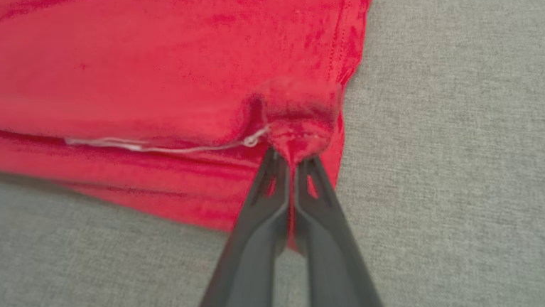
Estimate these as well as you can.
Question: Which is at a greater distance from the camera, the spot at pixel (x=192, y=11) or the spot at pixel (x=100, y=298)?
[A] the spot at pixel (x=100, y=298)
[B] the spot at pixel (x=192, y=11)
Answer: [B] the spot at pixel (x=192, y=11)

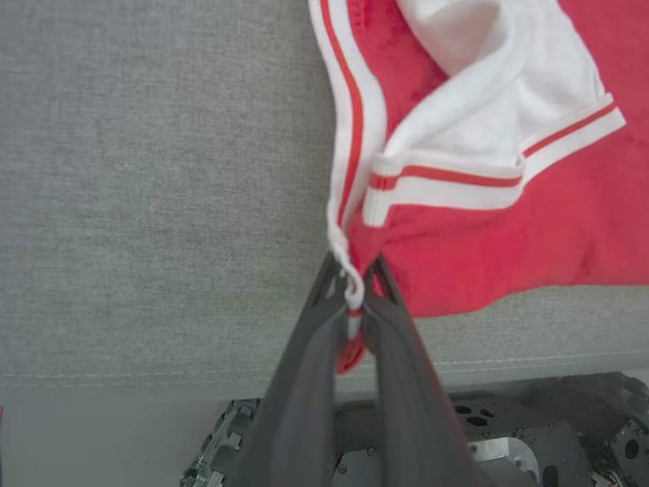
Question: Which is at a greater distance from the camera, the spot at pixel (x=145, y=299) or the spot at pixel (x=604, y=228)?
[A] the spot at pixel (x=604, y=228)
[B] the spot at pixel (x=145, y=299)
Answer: [A] the spot at pixel (x=604, y=228)

